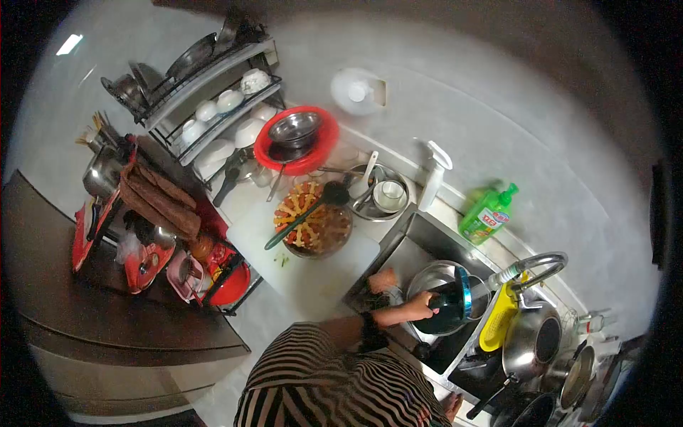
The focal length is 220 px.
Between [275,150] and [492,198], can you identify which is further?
[275,150]

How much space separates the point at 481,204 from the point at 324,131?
593mm

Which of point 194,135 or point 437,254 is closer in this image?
point 194,135

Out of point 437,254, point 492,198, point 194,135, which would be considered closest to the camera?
point 492,198

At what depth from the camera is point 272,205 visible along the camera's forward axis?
30.36 inches

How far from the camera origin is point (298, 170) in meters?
0.771

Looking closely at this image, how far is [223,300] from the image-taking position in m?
1.190

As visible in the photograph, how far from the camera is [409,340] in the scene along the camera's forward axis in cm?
68.3

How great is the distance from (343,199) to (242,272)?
96.1 centimetres

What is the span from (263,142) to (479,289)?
0.858 metres

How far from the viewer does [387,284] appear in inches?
29.27

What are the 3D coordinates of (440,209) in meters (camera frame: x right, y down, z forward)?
(0.364, -0.019, 0.692)

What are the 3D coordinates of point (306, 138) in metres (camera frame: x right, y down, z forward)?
(-0.102, -0.283, 0.768)

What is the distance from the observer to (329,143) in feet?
2.544

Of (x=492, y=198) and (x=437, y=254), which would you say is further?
(x=437, y=254)

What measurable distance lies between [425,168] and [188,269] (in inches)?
49.09

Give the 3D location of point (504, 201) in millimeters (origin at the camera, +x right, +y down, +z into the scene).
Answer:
(431, -33, 430)

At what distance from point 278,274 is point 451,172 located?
62.1cm

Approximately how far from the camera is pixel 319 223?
643mm

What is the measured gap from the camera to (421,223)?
0.748 meters

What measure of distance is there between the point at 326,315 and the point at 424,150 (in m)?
0.576

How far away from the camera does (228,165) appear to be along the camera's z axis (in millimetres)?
854

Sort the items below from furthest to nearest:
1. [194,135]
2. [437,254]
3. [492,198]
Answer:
[437,254] → [194,135] → [492,198]
